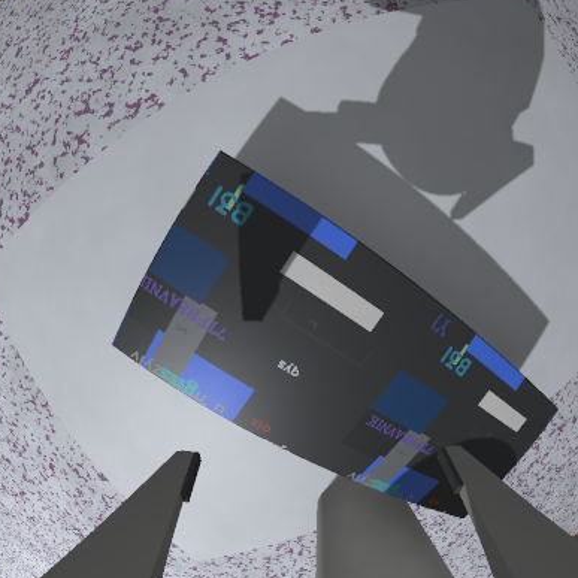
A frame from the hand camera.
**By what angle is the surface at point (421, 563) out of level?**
about 84 deg

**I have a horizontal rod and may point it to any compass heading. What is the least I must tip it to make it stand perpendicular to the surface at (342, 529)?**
about 6 deg

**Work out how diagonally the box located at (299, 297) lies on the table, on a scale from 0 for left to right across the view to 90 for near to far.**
about 34 deg

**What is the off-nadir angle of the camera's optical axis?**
about 9 deg

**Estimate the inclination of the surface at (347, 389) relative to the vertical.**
about 90 deg

